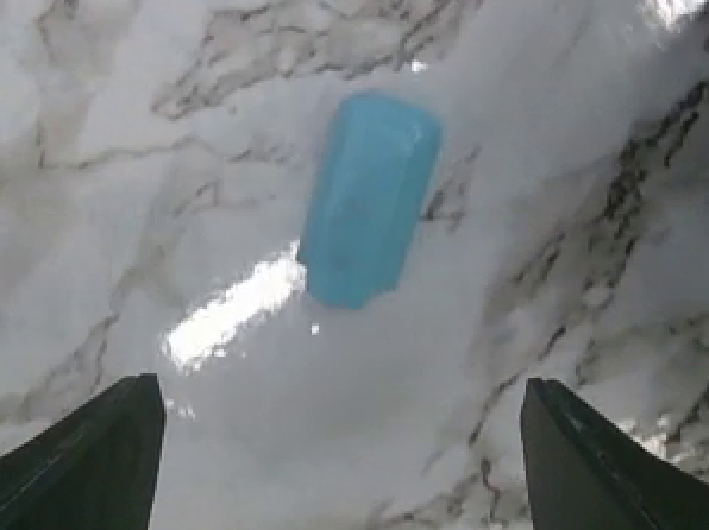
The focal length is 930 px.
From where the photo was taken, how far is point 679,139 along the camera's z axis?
0.20m

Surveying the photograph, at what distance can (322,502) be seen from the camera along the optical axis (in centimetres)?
23.0

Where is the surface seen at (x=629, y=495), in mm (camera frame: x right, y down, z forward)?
(28, 23, 93)

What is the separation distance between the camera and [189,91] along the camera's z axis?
217mm

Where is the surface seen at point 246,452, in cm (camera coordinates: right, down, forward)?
(-2.7, 4.6, 23.0)

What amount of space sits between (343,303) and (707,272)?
0.269ft

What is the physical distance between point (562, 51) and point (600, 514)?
13.1 centimetres

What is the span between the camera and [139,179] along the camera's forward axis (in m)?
0.22

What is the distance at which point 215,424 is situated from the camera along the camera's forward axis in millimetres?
230

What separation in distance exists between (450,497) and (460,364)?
0.03 metres

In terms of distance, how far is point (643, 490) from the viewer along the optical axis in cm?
9.4

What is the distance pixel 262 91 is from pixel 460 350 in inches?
2.96

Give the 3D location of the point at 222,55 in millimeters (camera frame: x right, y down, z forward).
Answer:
(-30, -48, 214)

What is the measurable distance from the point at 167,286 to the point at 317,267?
43mm

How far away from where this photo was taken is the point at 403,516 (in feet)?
0.75

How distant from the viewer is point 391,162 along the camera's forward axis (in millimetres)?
196

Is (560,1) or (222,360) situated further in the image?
(222,360)

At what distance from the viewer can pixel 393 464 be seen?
0.739 feet

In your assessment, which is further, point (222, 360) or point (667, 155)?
point (222, 360)

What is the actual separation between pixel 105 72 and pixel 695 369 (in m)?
0.15
